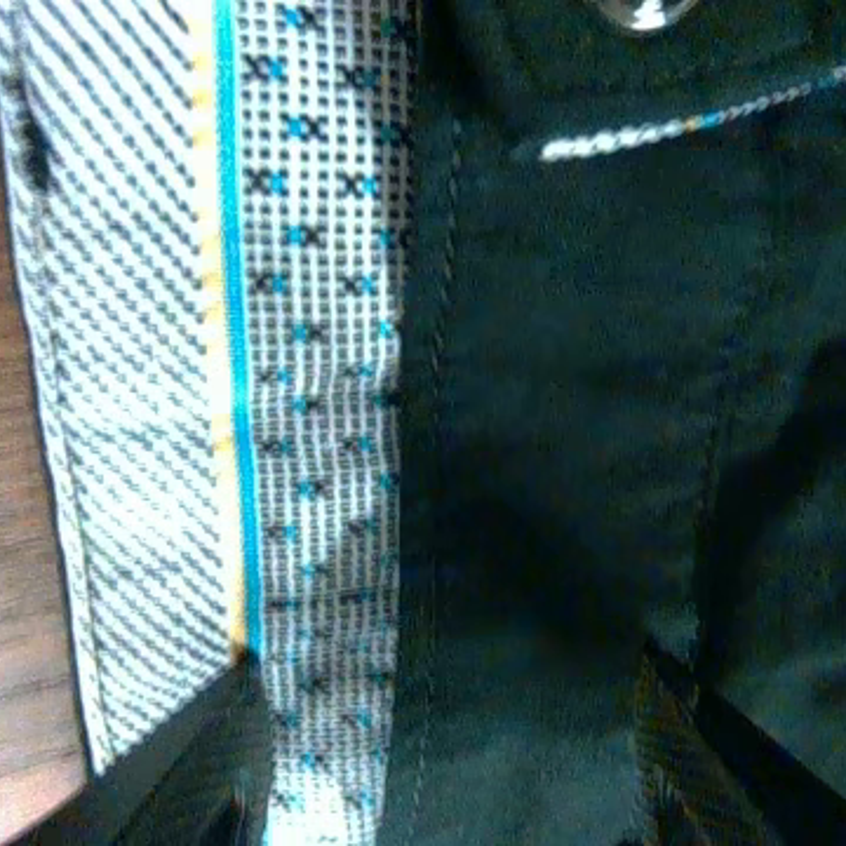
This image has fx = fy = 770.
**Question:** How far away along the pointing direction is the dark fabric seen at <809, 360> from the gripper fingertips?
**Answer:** Looks like 3.5cm.

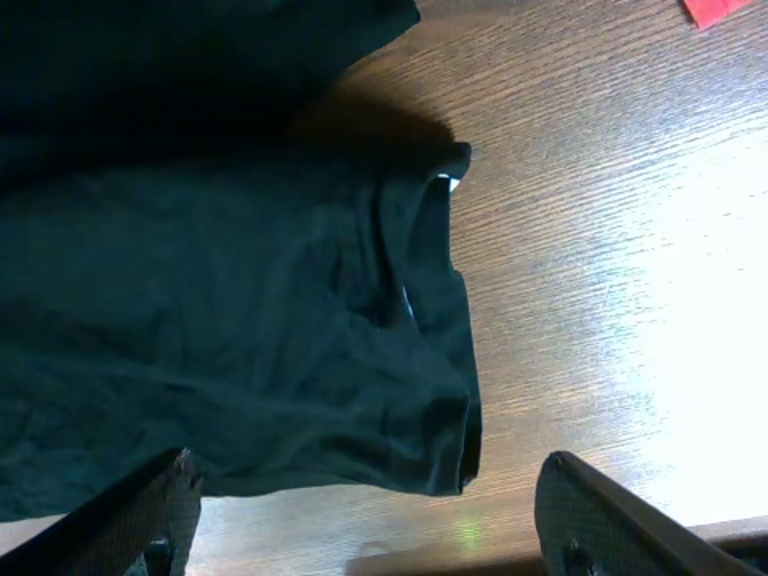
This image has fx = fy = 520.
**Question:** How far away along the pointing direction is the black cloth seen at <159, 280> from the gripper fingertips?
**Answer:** Looks like 15.1cm.

